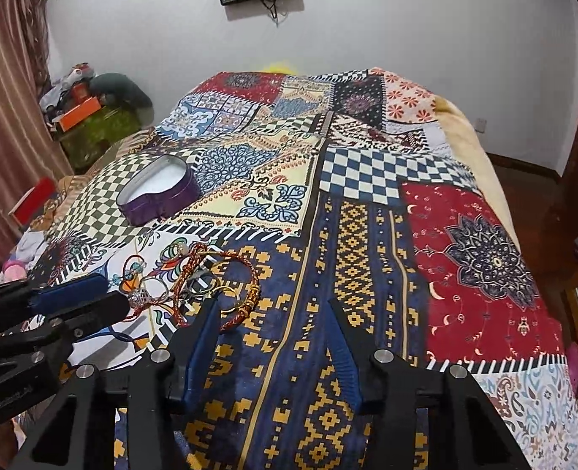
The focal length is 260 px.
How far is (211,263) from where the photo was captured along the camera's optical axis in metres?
0.178

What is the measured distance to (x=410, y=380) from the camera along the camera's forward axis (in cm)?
6.6

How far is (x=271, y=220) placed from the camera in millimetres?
210

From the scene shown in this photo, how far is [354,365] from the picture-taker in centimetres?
7.6

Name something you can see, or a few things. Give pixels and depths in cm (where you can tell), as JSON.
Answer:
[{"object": "patchwork bedspread", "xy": [360, 225], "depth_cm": 22.4}, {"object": "red bracelet", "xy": [242, 296]}]

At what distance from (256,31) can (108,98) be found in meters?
0.983

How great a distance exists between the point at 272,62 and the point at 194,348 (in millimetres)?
1505

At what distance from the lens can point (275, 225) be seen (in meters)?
0.205

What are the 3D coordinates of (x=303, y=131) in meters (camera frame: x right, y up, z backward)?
(0.024, 0.161, -0.386)

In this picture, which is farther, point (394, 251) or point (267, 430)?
point (394, 251)

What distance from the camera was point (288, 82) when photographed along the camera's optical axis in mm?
663

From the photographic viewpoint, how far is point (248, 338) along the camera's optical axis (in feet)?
0.426

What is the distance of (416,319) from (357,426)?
0.074 m

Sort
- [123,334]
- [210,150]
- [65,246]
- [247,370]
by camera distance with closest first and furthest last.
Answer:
[247,370]
[123,334]
[65,246]
[210,150]

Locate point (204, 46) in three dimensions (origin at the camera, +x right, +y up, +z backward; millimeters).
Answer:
(-458, 1092, -1159)

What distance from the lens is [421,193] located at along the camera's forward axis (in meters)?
0.252

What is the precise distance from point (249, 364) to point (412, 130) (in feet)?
1.818

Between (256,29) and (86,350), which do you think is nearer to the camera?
(86,350)
